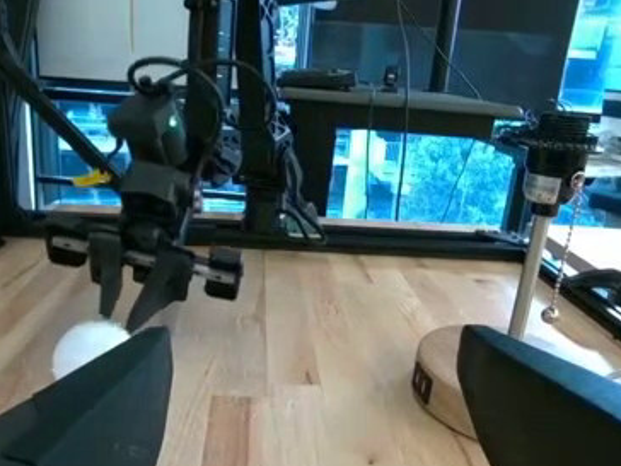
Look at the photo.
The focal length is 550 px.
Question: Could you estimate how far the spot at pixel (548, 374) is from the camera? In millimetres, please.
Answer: 82 millimetres

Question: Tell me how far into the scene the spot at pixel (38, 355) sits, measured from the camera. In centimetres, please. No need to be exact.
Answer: 44 centimetres

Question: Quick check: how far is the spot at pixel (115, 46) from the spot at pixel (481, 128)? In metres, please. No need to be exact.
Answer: 2.30 metres

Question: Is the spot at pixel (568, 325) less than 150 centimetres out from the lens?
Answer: yes

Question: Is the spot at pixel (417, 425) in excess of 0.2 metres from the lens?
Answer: yes

